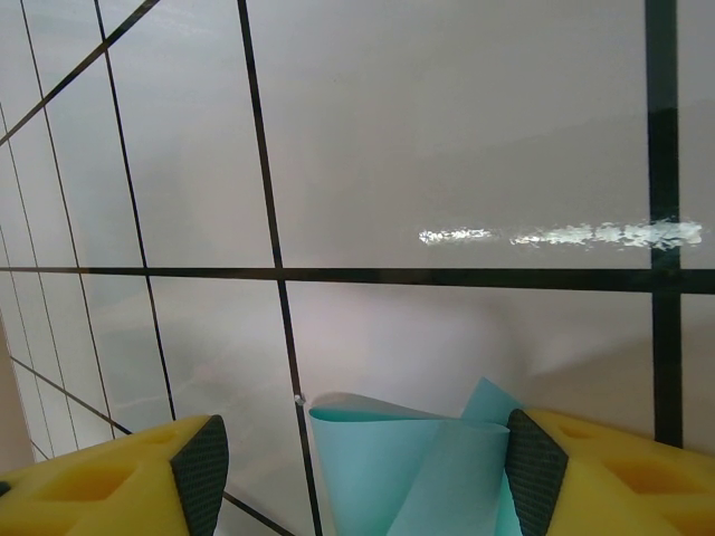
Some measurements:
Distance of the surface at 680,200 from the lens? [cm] 6.8 centimetres.
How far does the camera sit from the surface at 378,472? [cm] 12.2 centimetres.
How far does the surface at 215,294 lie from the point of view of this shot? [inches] 6.6 inches.
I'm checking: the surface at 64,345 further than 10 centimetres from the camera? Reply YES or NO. YES.
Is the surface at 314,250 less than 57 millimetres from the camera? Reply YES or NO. NO.
